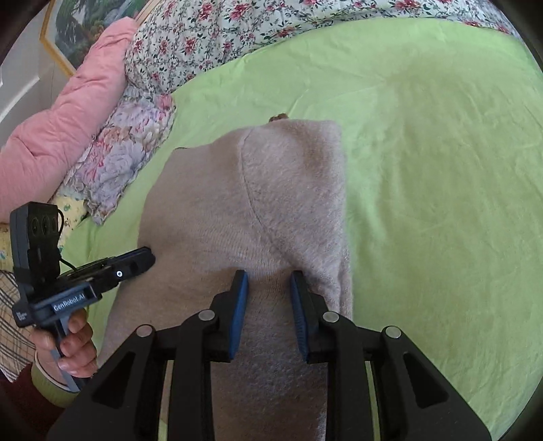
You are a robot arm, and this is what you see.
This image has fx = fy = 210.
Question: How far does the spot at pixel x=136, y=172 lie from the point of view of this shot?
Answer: about 20 inches

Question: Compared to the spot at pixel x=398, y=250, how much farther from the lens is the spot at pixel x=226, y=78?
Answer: about 11 inches

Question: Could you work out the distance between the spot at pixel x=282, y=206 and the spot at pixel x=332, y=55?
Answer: about 14 inches

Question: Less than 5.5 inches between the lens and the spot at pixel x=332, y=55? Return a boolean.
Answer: false

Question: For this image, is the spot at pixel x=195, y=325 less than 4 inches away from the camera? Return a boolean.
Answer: true

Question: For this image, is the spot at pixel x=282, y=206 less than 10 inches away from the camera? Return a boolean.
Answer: true

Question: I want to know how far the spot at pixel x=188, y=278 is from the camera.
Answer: about 5 inches

